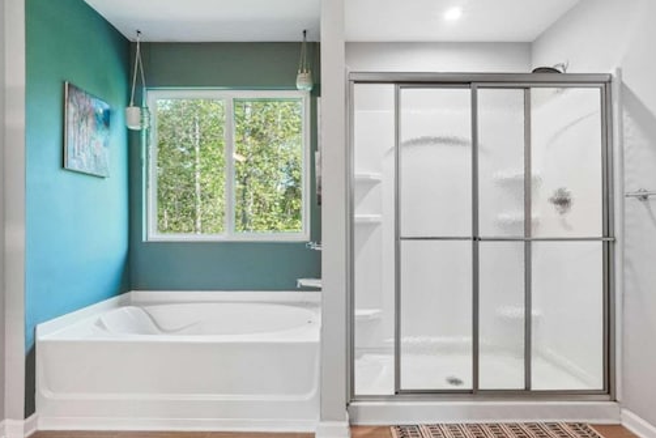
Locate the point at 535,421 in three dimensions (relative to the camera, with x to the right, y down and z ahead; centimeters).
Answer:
(112, 109, 262)

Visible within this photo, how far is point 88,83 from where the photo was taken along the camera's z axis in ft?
10.5

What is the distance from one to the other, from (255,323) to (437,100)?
2.07m

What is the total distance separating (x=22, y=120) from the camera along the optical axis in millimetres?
2516

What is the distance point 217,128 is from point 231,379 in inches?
83.3

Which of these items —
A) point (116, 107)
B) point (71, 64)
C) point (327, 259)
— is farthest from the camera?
point (116, 107)

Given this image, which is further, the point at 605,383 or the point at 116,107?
the point at 116,107

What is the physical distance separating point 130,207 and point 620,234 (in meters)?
3.36

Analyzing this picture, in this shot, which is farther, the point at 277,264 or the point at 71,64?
the point at 277,264

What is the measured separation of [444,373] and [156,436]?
5.09 ft

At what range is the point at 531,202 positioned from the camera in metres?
2.69

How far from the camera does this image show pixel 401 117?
8.75 ft

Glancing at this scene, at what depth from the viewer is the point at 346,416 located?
8.06ft

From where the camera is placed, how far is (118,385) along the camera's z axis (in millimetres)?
2581

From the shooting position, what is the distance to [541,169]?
2.69 metres

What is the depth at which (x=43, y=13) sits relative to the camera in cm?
270

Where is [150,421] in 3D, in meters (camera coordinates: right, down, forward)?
(-0.91, 1.05, 2.56)

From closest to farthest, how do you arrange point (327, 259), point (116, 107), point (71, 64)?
point (327, 259) → point (71, 64) → point (116, 107)

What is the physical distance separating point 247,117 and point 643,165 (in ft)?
8.98

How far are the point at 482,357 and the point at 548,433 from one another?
0.47 metres

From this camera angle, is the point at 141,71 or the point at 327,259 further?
the point at 141,71

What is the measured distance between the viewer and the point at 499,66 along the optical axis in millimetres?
3843

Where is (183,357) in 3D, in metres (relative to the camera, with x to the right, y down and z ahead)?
(-0.75, 0.72, 2.55)
